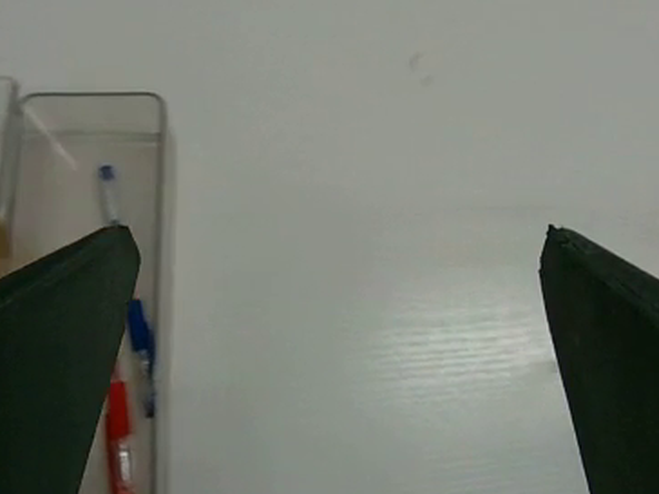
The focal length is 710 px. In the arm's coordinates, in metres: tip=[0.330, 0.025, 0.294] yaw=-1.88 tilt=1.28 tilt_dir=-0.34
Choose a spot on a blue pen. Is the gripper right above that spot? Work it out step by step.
Blue pen: pixel (142, 335)
Going straight down, the gripper lands at: (301, 385)
Error right in the image ≈ -0.090 m
Error up in the image ≈ 0.025 m
Image right, in the arm's axes = (cos(yaw), sin(yaw)) = (cos(-1.88), sin(-1.88)) = (-0.304, -0.953)
Image up, in the arm's axes = (-sin(yaw), cos(yaw)) = (0.953, -0.304)
Move = error right · image right + error up · image up = -0.090 · (-0.304, -0.953) + 0.025 · (0.953, -0.304) = (0.051, 0.078) m
Goal = tip + move = (0.330, 0.025) + (0.051, 0.078) = (0.381, 0.103) m
Length of the move = √(0.051² + 0.078²) = 0.093 m
Lined up (within 0.02 m)? 0.093 ≥ 0.02, so no
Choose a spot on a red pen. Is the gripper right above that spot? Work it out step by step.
Red pen: pixel (116, 426)
Going straight down, the gripper lands at: (301, 385)
Error right in the image ≈ -0.099 m
Error up in the image ≈ -0.022 m
Image right, in the arm's axes = (cos(yaw), sin(yaw)) = (cos(-1.88), sin(-1.88)) = (-0.304, -0.953)
Image up, in the arm's axes = (-sin(yaw), cos(yaw)) = (0.953, -0.304)
Move = error right · image right + error up · image up = -0.099 · (-0.304, -0.953) + (-0.022) · (0.953, -0.304) = (0.009, 0.101) m
Goal = tip + move = (0.330, 0.025) + (0.009, 0.101) = (0.339, 0.126) m
Length of the move = √(0.009² + 0.101²) = 0.101 m
Lined up (within 0.02 m)? 0.101 ≥ 0.02, so no
